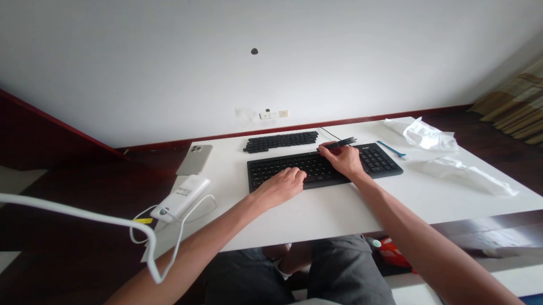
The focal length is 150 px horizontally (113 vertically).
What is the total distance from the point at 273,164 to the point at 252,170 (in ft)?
0.224

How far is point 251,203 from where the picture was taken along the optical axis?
318 millimetres

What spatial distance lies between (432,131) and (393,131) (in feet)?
0.411

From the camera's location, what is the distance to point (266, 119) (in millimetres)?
1463

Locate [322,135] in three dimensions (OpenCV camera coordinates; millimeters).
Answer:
(189, -81, 546)

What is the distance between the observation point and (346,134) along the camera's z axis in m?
0.540

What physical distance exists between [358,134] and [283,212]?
433 millimetres

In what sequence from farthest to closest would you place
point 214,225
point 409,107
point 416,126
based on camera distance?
1. point 409,107
2. point 416,126
3. point 214,225

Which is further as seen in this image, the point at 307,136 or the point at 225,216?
the point at 307,136

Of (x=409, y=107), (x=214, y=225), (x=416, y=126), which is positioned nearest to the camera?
(x=214, y=225)

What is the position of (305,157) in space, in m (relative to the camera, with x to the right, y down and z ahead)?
(0.108, 0.021, 0.473)

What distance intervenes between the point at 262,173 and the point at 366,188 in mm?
269

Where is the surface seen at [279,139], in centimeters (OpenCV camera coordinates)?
(3.1, -6.4, 55.5)

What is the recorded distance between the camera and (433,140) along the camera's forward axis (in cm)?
47.1

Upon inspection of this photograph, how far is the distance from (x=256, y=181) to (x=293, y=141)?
8.91 inches

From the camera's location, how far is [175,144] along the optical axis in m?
1.717

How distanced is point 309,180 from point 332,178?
6.4 cm

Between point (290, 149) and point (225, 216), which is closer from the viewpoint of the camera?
point (225, 216)

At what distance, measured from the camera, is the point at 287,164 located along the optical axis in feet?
1.505

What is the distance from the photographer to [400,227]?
28.0 cm

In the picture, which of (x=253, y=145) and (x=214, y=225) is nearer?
(x=214, y=225)

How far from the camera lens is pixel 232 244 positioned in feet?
1.117

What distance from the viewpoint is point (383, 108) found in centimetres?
143.6
